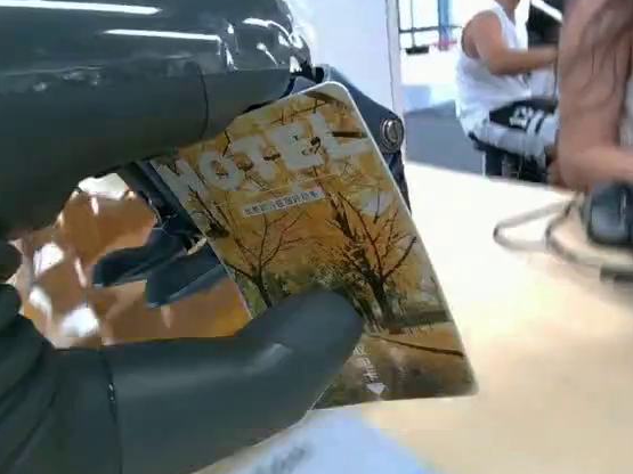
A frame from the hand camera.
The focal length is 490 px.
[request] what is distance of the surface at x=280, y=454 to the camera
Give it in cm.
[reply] 18.1 centimeters
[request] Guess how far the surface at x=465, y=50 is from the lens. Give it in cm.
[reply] 188.8 centimeters
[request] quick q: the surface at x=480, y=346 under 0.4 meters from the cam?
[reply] Yes
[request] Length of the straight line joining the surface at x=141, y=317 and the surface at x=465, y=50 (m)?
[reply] 1.924 meters
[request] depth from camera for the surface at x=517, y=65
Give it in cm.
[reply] 178.6 centimeters
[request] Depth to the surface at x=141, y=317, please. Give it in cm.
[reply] 27.5 centimeters
